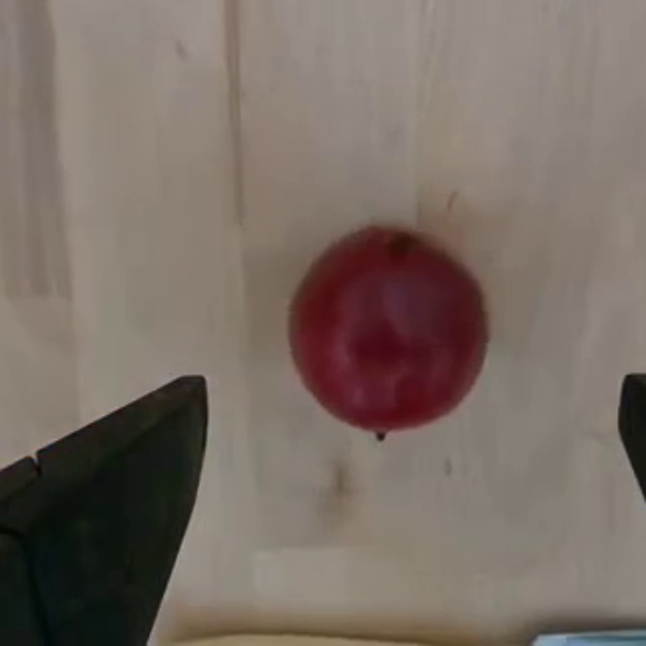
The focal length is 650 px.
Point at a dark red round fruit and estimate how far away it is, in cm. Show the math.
Location: (387, 355)
Edge pixels: (343, 421), (433, 243)
Size in pixels = √((433 - 343)² + (421 - 243)²) = 199 px
Physical size ≈ 4.7 cm
Depth = focal length × physical size / size in pixels = 650 × 4.7 / 199 = 15.4 cm
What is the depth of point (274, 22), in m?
0.166
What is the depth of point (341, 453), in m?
0.188
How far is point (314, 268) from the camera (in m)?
0.162
